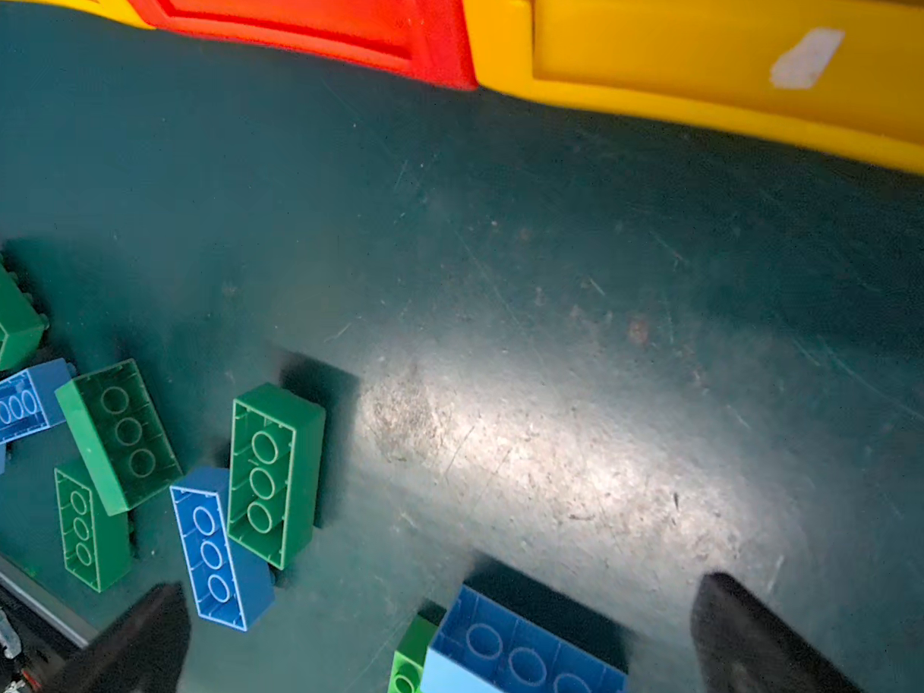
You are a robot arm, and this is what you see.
> Viewing the camera frame correctly, on which side of the gripper is the green brick at (x=117, y=429), left or right?
left
> With the camera held level facing south, which way from centre lies the green brick at (x=117, y=429), west or east?
east
> If the image gets a direction arrow showing which way the green lego at (x=279, y=423) must move to reach the gripper, does it point left or right?
right
> If this photo were rotated a quarter turn counterclockwise, would the light blue brick at (x=532, y=688) end up below or above the green lego at (x=279, y=423)?
above
